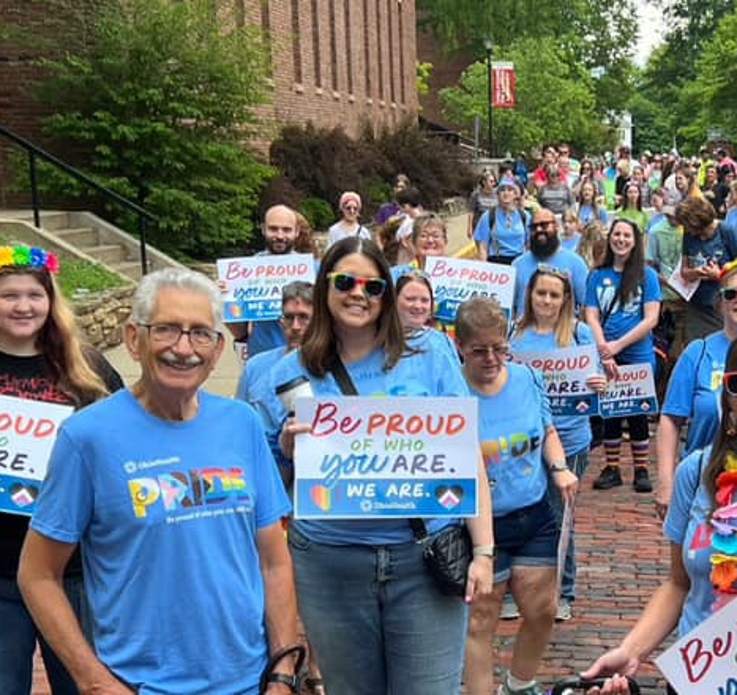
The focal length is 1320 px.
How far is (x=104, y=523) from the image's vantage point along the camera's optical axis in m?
3.22

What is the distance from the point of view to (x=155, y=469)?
3.22 metres

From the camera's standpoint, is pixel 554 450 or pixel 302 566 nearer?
pixel 302 566

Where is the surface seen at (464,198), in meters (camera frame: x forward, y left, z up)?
(42.79, -3.11, 4.76)

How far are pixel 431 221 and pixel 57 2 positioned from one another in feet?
30.3

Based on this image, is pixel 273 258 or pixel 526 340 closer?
pixel 526 340

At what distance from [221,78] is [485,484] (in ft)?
52.1

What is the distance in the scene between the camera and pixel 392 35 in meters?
44.0

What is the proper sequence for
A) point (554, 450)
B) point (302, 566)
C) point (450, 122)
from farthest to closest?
point (450, 122)
point (554, 450)
point (302, 566)

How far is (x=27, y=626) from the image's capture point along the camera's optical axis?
4421 millimetres

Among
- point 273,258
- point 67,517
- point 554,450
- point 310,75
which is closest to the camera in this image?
point 67,517

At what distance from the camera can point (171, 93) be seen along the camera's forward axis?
63.7 ft

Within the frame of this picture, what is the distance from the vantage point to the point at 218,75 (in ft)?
63.9

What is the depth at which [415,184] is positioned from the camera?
122 ft

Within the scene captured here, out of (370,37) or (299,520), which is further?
(370,37)

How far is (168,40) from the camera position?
19.1 metres

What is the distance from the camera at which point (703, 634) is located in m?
3.39

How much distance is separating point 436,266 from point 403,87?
36.3m

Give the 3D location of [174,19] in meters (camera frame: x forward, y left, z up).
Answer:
(18.92, 2.70, 4.55)

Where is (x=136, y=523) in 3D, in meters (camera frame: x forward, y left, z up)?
(3.20, 0.56, -0.43)

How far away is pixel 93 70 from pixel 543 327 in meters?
13.5

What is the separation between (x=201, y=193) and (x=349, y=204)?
31.0 ft

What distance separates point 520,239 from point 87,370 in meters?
10.5
